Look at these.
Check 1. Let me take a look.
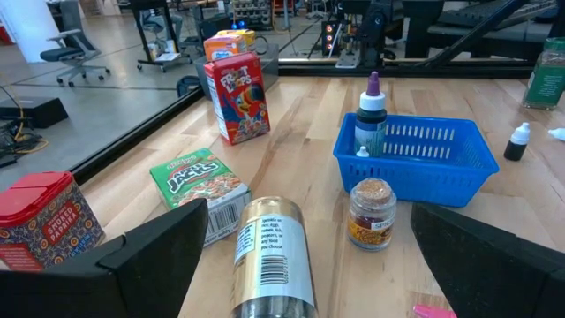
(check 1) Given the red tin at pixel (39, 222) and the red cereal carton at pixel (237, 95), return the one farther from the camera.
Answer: The red cereal carton
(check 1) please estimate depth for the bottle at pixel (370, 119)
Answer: 37.9 centimetres
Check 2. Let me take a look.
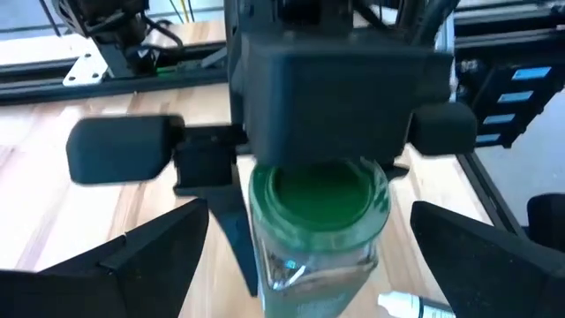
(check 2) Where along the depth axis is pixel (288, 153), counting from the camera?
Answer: 7.0 centimetres
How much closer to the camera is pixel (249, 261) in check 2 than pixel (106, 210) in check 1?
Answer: 23.9 centimetres
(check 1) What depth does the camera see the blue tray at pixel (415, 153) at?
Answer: 42.8 centimetres
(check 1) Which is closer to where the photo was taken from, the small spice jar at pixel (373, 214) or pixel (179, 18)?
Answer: The small spice jar at pixel (373, 214)
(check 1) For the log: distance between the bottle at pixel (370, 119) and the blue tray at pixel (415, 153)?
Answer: 10.5 centimetres
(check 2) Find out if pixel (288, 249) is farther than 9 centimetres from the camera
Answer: No
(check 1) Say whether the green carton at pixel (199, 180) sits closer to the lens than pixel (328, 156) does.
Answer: Yes
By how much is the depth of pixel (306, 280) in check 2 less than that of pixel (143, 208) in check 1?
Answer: 29.5 centimetres
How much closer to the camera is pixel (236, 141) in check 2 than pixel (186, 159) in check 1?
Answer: 26.3 centimetres
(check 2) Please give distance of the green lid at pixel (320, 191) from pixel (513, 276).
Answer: 4.9 centimetres
